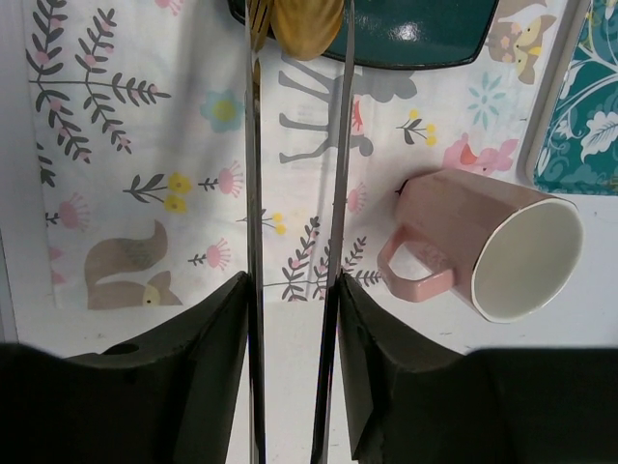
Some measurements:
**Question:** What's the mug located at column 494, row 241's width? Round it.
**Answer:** 3 in

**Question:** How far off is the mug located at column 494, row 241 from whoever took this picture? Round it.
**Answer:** 8 in

